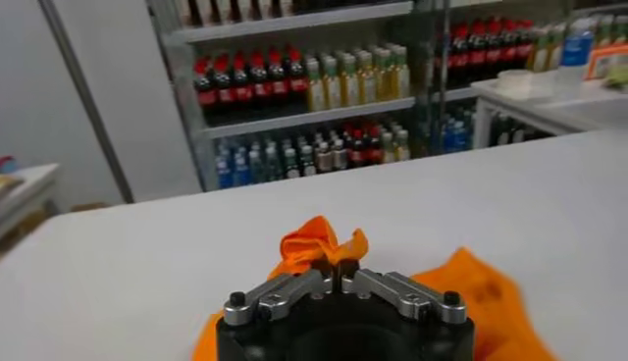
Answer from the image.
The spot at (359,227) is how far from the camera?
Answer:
It's 19.5 inches away.
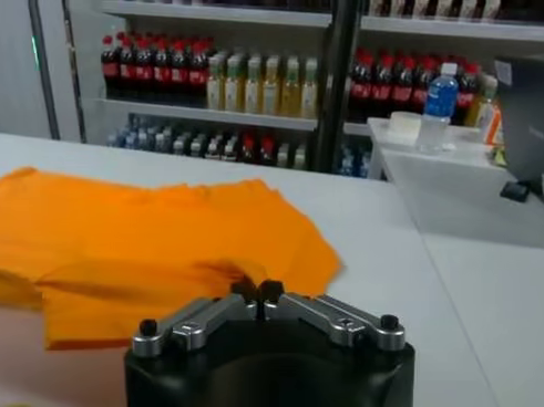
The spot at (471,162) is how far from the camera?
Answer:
It's 34.6 inches away.
